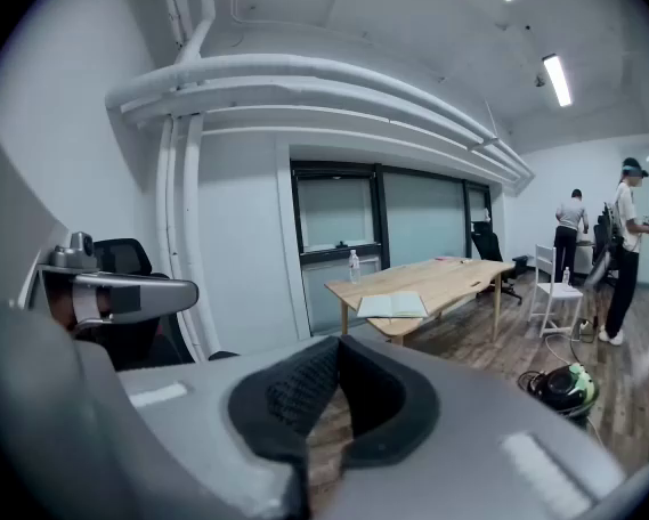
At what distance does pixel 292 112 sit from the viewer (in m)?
1.006

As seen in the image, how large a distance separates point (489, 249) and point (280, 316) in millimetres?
2464

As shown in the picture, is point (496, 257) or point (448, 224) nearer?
point (496, 257)

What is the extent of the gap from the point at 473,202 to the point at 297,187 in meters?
2.934

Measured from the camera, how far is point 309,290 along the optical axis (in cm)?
167.0

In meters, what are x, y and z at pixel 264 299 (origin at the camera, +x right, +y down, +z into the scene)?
(-0.441, 0.287, 1.222)

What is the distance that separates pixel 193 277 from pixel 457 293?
1.463 meters

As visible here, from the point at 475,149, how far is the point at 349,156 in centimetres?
158.2

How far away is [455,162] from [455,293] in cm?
194.9

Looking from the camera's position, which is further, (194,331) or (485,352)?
(485,352)

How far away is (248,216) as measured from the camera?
112.9 centimetres

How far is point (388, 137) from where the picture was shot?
1341 millimetres

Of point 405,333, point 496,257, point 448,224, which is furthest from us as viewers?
point 448,224

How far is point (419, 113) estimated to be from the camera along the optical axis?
3.336 ft

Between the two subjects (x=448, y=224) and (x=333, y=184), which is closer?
(x=333, y=184)

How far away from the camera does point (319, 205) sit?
1.606 metres

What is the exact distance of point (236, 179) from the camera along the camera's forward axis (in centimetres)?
107.4

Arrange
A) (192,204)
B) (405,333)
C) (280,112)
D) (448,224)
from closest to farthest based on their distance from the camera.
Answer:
1. (405,333)
2. (192,204)
3. (280,112)
4. (448,224)

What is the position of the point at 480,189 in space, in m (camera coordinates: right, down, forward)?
(2.756, -1.235, 2.223)

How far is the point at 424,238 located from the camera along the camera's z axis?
6.541 feet

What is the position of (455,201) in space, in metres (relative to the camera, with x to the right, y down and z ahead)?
(1.981, -0.886, 2.111)

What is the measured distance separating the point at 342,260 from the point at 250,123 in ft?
4.694

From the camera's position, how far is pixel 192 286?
0.432ft
